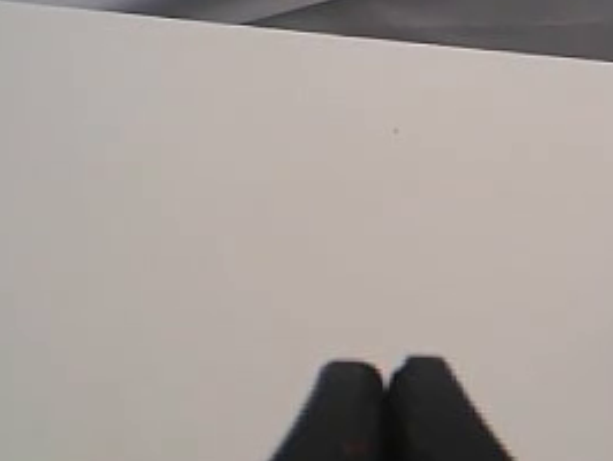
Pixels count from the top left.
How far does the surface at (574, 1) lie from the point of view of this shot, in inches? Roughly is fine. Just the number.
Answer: 41
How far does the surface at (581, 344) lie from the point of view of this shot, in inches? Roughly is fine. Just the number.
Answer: 17
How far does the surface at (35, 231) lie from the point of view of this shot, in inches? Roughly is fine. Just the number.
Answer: 19
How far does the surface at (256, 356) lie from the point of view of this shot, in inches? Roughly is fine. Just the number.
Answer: 17
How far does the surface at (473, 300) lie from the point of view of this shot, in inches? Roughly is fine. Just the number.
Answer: 18
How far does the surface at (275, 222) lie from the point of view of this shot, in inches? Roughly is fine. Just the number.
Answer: 20
